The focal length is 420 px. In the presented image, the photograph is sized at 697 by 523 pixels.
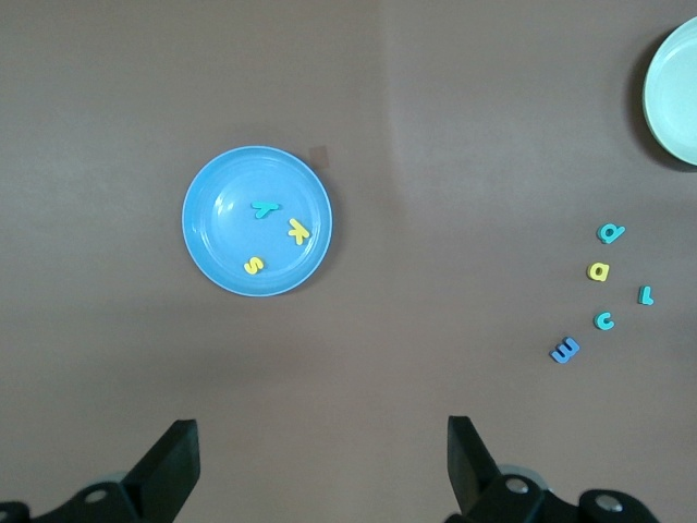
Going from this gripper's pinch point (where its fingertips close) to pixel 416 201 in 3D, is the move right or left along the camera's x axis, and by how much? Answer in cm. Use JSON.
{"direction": "right", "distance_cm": 9.9}

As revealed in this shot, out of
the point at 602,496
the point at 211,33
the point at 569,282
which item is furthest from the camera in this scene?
the point at 569,282

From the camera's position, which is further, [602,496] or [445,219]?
[445,219]

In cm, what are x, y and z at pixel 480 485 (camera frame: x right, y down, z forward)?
(3.5, 5.9, 11.3)

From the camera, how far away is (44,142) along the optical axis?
567 mm

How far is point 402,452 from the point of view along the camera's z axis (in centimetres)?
61.9

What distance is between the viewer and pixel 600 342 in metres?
0.604

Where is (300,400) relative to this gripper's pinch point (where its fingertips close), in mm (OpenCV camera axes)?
(-65, 131, 445)

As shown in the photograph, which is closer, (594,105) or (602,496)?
(602,496)

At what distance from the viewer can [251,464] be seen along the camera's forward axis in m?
0.619

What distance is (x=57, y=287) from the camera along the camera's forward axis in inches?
23.13

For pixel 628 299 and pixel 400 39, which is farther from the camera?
pixel 628 299

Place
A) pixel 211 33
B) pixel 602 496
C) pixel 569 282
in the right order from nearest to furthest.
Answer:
1. pixel 602 496
2. pixel 211 33
3. pixel 569 282

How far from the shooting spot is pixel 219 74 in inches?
22.04

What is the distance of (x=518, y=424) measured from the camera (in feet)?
2.023

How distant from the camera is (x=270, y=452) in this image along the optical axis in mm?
617

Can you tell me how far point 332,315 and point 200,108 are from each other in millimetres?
333

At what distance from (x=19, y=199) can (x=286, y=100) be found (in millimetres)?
393

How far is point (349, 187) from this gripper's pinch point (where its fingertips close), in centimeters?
44.7

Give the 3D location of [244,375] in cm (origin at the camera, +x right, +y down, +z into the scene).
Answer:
(-15.4, 15.6, 60.4)

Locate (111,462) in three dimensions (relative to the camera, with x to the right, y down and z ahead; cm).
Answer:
(-35.4, 28.9, 61.6)

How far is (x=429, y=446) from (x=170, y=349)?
15.79 inches

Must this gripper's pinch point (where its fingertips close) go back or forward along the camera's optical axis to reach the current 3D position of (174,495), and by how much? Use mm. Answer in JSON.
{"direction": "back", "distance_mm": 34}

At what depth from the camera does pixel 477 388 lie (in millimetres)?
610

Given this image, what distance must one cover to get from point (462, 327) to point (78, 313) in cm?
54.3

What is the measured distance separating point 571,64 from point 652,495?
0.639m

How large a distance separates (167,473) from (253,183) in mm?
482
